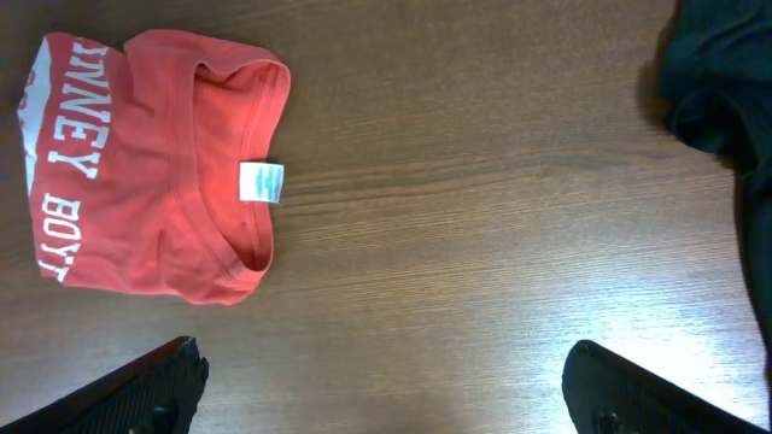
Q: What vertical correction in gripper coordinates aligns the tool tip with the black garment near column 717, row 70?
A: Up by 0.049 m.
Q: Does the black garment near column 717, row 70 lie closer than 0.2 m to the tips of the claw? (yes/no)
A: No.
